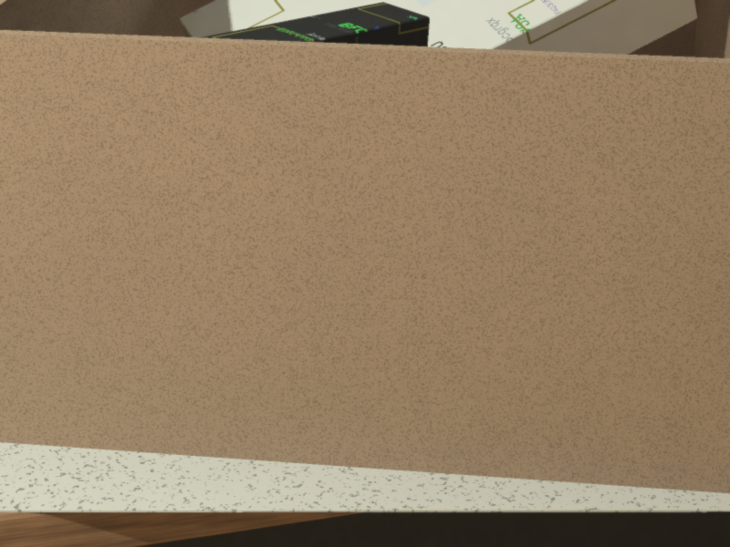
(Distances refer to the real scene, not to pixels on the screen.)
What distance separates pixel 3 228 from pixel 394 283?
195 mm

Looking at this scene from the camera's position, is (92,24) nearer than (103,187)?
No

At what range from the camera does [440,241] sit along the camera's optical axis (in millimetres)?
764

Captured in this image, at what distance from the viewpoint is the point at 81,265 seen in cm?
79.4

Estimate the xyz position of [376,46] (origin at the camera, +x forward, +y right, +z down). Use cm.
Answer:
(73.5, 0.5, -10.4)

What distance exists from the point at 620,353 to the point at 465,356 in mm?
75

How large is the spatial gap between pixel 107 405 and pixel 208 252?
4.11 inches

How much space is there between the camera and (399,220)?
0.76 metres

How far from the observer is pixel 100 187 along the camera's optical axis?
0.78 metres

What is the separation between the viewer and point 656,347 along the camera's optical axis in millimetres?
771

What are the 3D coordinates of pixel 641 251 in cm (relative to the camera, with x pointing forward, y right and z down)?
(75.3, 13.0, -1.0)

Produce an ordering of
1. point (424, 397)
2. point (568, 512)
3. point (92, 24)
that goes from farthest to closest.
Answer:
point (568, 512), point (92, 24), point (424, 397)

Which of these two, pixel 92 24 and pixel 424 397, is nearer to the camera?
pixel 424 397

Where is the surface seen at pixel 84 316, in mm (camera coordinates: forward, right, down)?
(805, -141, 22)

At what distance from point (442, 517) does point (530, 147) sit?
3.518 feet

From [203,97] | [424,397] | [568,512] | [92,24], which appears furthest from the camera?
[568,512]

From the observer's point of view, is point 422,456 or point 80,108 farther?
point 422,456

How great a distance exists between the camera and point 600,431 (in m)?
0.79

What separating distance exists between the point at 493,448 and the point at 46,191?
0.834 ft

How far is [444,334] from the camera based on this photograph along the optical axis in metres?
0.78

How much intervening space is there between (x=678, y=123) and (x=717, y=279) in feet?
0.26

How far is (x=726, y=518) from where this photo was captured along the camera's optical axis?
73.84 inches

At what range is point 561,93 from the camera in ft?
2.39
